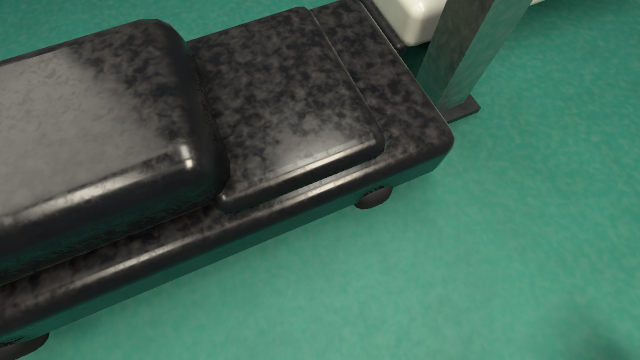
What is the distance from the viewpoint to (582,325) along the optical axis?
55.56 inches

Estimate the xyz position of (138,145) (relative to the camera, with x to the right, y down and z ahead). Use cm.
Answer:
(-55.1, -10.5, 88.1)

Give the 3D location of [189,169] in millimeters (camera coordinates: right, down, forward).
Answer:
(-401, -32, 890)

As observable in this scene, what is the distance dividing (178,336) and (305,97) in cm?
131.0

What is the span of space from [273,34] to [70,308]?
53.53 inches

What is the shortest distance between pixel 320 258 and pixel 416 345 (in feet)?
2.026

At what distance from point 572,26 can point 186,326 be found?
326.3 cm

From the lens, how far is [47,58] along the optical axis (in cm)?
103.0

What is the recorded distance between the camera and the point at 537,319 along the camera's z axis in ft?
4.679

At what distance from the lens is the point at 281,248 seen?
5.223 ft

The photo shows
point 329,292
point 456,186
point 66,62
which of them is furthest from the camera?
point 456,186

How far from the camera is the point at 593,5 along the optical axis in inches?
88.81

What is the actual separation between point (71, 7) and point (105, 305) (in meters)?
2.581

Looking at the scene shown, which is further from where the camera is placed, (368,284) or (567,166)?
(567,166)

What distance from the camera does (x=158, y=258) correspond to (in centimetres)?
106.0

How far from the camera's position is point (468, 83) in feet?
5.475

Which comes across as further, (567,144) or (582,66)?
(582,66)

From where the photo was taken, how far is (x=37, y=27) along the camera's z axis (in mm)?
2319

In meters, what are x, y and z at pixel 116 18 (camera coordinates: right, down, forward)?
(-1.639, -1.301, 2.336)

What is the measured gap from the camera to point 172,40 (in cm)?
110.7

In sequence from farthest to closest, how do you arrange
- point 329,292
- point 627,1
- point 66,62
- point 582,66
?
point 627,1, point 582,66, point 329,292, point 66,62

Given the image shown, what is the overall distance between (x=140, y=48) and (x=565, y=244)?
2.191m

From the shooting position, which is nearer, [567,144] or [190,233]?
[190,233]
